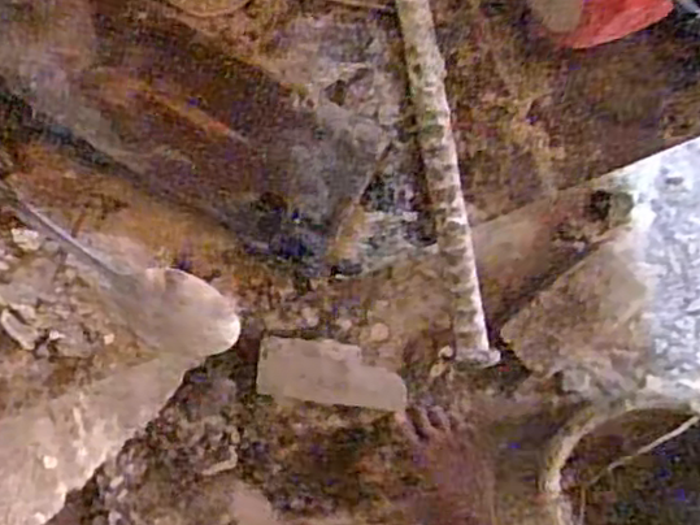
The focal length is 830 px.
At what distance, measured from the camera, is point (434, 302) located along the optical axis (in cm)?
109.3

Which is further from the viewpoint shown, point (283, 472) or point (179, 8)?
point (283, 472)

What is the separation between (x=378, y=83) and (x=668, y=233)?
2.904ft

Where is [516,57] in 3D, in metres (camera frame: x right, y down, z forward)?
(0.070, -0.088, 0.361)

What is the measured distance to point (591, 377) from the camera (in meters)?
1.13

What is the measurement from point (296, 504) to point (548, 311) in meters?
0.41

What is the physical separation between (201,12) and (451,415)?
0.85m

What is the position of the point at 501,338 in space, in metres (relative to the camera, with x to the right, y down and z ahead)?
(0.194, 0.097, 1.104)

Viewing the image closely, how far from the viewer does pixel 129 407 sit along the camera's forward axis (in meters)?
0.70

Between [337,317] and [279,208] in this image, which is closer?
[279,208]

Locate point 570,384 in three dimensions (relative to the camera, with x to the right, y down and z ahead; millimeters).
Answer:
(282, 156, 1115)

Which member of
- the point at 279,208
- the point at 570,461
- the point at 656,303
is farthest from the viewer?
the point at 656,303

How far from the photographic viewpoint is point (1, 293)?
0.35 meters

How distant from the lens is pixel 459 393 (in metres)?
1.13

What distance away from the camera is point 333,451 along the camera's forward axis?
111.3 centimetres

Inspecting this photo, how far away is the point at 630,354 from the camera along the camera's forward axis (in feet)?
3.74

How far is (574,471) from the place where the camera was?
977 millimetres

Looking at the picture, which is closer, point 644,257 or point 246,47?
point 246,47

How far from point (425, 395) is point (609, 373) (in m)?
0.24

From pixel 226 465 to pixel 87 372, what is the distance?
794mm

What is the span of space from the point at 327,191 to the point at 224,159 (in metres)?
0.05

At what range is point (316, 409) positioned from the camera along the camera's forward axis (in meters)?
1.11

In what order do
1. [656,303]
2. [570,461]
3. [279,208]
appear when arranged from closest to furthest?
[279,208], [570,461], [656,303]
